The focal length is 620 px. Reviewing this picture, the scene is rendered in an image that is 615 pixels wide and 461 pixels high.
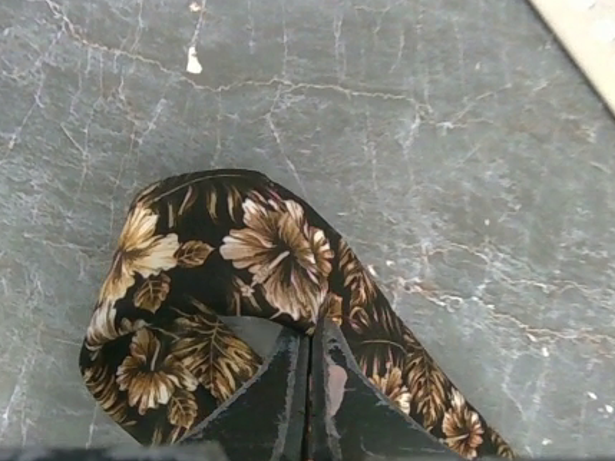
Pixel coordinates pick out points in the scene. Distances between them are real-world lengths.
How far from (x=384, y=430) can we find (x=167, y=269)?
7.9cm

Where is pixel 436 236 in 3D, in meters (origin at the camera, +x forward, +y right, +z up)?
(0.215, 0.045, -0.002)

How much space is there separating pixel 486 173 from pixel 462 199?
1.5 centimetres

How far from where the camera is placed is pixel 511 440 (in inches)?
8.64

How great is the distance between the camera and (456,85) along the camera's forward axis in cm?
22.5

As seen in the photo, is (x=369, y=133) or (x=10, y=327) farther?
(x=369, y=133)

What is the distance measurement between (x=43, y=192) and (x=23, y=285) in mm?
25

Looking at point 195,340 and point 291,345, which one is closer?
point 291,345

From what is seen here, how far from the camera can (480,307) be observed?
220mm

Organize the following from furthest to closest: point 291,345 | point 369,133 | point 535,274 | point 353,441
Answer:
point 535,274, point 369,133, point 291,345, point 353,441

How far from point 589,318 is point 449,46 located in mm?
119

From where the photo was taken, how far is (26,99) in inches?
6.64

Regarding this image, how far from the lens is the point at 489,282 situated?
0.729 feet

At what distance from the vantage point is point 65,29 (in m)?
0.174

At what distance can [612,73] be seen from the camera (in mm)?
237

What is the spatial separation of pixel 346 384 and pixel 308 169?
109 mm

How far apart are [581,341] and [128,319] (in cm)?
17.6

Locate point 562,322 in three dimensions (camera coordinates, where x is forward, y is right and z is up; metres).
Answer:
(0.234, 0.098, -0.036)

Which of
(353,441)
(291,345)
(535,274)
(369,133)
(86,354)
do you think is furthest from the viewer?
(535,274)

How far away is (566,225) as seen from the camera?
239mm

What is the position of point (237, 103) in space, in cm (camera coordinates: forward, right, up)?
(19.2, -2.1, 3.9)

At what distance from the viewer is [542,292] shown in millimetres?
232

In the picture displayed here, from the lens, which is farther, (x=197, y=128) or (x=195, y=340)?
(x=197, y=128)
